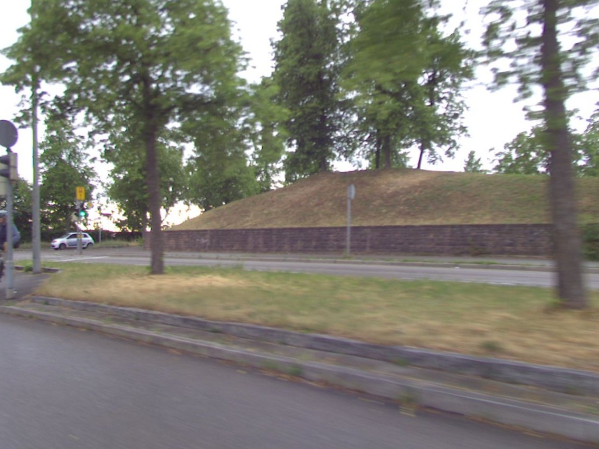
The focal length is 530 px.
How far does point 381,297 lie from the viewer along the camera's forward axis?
28.6 ft

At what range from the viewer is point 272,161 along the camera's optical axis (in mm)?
9904

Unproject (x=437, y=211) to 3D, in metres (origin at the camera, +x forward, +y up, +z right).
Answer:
(24.38, 0.58, 6.31)

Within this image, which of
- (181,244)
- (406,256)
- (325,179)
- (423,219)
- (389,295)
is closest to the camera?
(389,295)

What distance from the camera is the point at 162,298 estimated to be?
8738 mm

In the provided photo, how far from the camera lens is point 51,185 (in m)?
48.5

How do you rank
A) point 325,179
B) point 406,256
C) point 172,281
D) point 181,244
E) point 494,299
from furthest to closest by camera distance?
point 325,179 > point 181,244 > point 406,256 > point 172,281 > point 494,299

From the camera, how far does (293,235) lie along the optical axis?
25.7 metres

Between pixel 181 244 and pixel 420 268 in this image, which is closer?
pixel 420 268

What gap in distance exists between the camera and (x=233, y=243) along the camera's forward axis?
27810 mm

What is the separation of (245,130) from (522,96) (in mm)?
5888

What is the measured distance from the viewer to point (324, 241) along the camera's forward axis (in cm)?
2460

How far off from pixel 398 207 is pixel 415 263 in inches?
324

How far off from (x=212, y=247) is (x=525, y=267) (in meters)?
17.0

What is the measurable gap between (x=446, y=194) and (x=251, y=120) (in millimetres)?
17624

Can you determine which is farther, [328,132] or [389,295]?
[328,132]

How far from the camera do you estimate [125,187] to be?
41.9 metres

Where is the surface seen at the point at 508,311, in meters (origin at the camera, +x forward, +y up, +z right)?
(6.74, -1.05, 2.62)

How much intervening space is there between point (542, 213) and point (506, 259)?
9.82 ft

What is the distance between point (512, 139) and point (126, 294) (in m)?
31.8

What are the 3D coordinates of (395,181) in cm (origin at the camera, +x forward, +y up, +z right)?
(2945, 234, 531)

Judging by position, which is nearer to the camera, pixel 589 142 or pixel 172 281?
pixel 172 281

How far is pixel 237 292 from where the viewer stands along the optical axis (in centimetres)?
927
